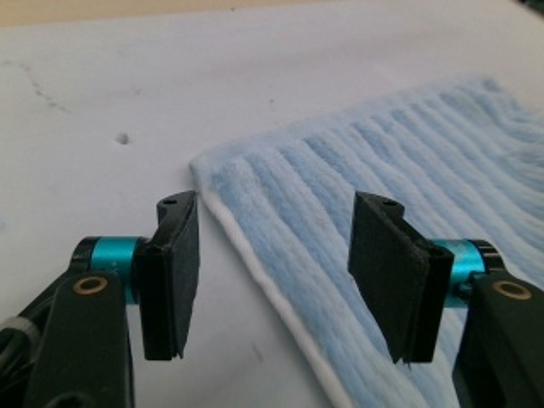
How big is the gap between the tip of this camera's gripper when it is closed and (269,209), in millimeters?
42

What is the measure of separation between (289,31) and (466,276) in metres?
0.223

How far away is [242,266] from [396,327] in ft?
0.214

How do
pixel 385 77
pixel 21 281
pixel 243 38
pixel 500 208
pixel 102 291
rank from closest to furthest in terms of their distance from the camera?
1. pixel 102 291
2. pixel 21 281
3. pixel 500 208
4. pixel 243 38
5. pixel 385 77

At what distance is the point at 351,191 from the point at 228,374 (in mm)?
101

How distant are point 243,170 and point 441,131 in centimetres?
13.7

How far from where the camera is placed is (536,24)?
420 millimetres

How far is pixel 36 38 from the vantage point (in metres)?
0.176

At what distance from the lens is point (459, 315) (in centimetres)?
14.4

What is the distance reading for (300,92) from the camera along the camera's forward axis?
0.214 meters

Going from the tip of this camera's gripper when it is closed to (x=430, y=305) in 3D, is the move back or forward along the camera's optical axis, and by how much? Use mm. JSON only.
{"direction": "back", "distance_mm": 38}

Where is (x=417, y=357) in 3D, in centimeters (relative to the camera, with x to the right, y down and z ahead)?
(3.0, 3.2, 7.8)

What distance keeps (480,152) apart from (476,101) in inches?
2.38

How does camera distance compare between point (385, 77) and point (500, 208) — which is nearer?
point (500, 208)

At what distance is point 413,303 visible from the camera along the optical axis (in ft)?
0.252

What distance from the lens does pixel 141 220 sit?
0.134 metres

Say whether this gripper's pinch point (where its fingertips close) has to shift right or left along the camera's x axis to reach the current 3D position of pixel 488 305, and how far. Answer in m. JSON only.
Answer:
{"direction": "right", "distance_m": 0.037}

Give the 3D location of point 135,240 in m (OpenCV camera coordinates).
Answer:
(-0.029, 0.008, 0.077)

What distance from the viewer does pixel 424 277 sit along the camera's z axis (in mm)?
75

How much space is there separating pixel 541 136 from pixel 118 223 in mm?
280

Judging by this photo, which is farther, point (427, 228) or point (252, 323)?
point (427, 228)

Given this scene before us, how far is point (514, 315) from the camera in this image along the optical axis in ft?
0.208

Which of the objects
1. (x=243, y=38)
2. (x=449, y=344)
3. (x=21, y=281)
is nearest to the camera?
(x=21, y=281)

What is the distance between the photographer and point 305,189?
169 millimetres

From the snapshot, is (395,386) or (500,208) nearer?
(395,386)

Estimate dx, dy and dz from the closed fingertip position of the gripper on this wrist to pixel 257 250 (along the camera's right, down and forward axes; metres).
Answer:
(-0.005, 0.010, 0.028)

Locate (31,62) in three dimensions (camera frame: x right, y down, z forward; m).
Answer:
(-0.114, -0.068, 0.165)
